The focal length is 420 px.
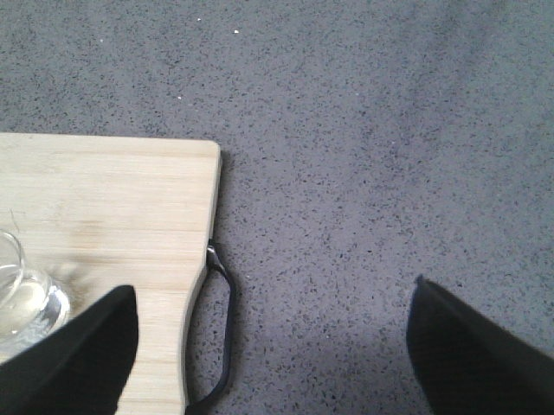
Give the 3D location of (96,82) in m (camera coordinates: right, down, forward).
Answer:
(-0.160, -0.101, 0.373)

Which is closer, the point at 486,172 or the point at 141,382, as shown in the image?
the point at 141,382

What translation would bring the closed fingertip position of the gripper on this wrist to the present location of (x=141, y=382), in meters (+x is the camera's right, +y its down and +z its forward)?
(-0.073, 0.064, 0.105)

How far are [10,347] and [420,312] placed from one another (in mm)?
214

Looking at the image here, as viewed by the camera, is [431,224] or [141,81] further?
[141,81]

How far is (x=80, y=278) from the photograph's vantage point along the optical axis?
25.3 cm

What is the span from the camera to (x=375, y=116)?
359 millimetres

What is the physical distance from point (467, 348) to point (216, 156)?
9.50 inches

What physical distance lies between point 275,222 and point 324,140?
0.284ft

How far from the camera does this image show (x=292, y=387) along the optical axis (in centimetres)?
24.0

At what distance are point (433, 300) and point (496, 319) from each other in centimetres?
19.3

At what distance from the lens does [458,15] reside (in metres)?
0.44

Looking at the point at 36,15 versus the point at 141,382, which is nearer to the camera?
the point at 141,382

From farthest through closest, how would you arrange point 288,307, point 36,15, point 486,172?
point 36,15, point 486,172, point 288,307

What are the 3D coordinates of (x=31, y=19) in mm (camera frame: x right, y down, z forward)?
(-244, -176, 420)

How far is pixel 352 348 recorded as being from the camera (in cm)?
25.3

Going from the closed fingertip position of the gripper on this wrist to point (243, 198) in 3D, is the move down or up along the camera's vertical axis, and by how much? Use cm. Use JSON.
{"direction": "up", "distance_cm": 3.2}

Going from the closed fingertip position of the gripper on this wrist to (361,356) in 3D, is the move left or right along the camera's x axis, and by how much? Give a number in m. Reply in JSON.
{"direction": "right", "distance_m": 0.047}

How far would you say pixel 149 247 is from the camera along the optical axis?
10.45 inches

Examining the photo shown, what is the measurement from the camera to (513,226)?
0.30m

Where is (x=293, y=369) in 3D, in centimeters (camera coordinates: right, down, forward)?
(0.8, 9.9, 24.5)

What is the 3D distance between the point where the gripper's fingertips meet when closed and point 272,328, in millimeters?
148

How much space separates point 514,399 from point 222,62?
0.37 metres

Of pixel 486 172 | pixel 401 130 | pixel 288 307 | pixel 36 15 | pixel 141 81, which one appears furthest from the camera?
pixel 36 15

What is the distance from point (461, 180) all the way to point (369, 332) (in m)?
0.14

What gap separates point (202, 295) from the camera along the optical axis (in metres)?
0.27

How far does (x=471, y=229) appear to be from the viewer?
300 mm
